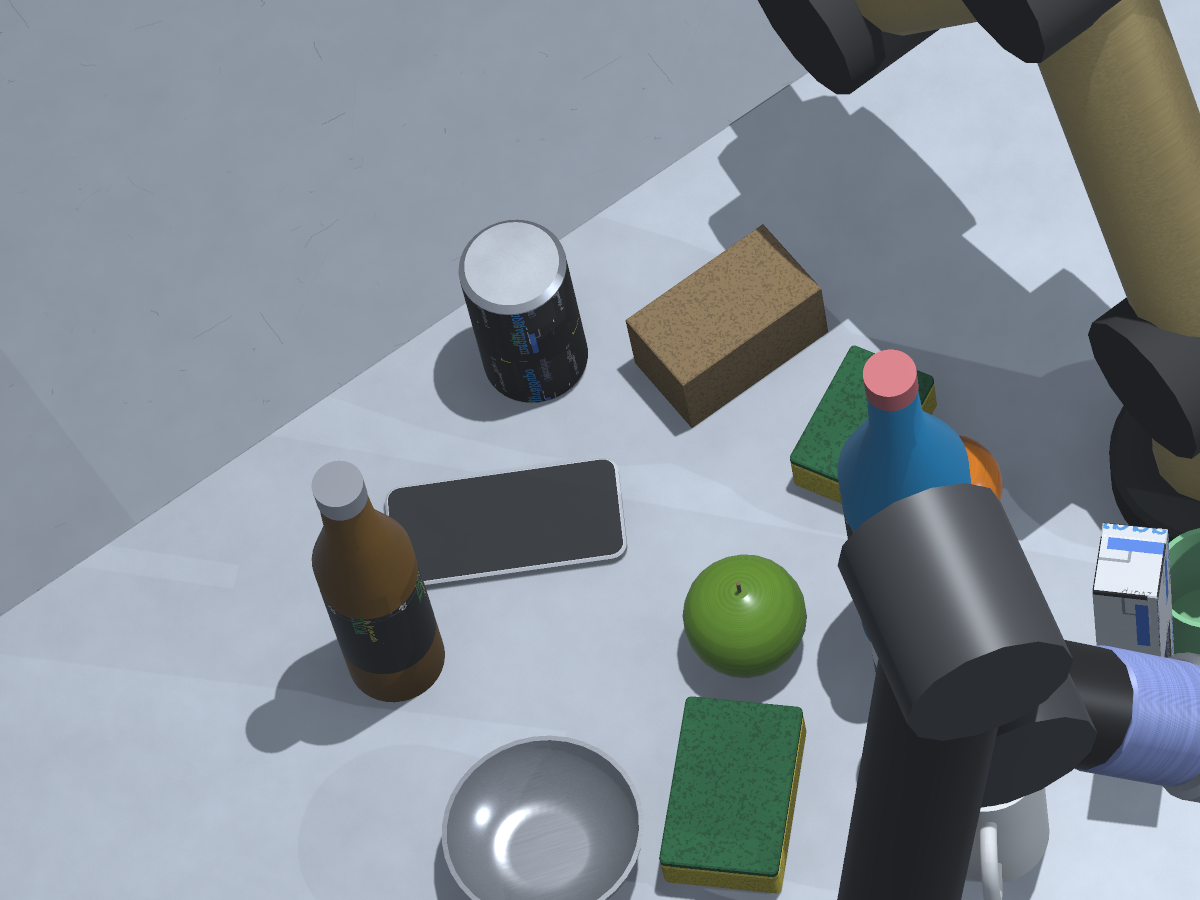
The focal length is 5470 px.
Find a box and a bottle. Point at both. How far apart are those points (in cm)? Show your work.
Box: pixel (727, 325), depth ≈ 335.4 cm
Bottle: pixel (373, 590), depth ≈ 319.7 cm
Gap in the image plane ≈ 26.3 cm
Depth gap = 335.4 − 319.7 = 15.7 cm
Total distance = √(gap in the image plane² + depth gap²) = √(26.3² + 15.7²) = 30.6 cm
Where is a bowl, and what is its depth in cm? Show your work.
Pixel: (543, 823)
Edges: (443, 818), (643, 818)
Apparent size = 643 − 443 = 200 px
Real size ≈ 11.9 cm
Distance from the camera = focal length × real size / apparent size = 5470 × 11.9 / 200 = 325.5 cm
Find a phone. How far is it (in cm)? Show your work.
Pixel: (513, 521)
Edges: (410, 537), (622, 507)
Apparent size = √((622 − 410)² + (537 − 507)²) = 214 px
Real size ≈ 13.2 cm
Distance from the camera = focal length × real size / apparent size = 5470 × 13.2 / 214 = 337.4 cm
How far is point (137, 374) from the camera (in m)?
4.416
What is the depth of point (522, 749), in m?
3.264
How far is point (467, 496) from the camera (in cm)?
337.4
